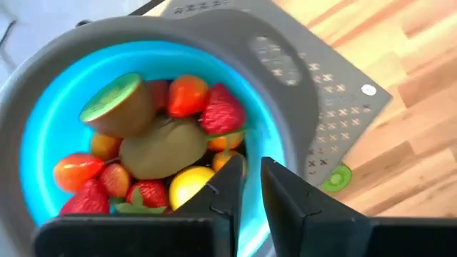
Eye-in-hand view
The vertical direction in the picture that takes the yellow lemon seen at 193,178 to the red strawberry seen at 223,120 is up.
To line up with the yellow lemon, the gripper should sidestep left.
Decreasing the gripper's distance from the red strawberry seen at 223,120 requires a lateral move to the left.
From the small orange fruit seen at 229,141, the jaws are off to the right as seen in the photo.
